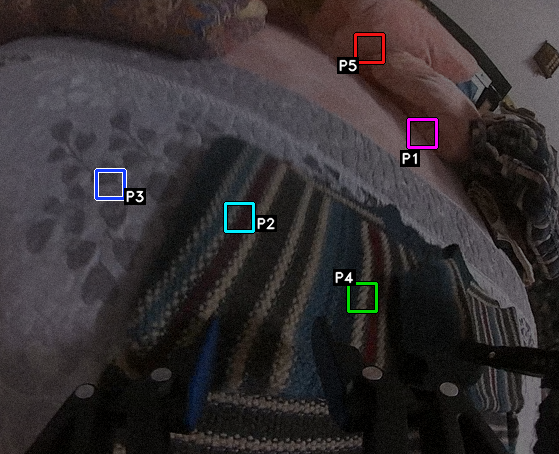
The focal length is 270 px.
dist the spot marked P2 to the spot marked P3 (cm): 10
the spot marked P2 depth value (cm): 16
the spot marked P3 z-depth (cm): 16
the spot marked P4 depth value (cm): 17
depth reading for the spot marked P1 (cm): 61
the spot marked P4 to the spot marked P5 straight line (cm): 77
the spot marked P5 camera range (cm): 63
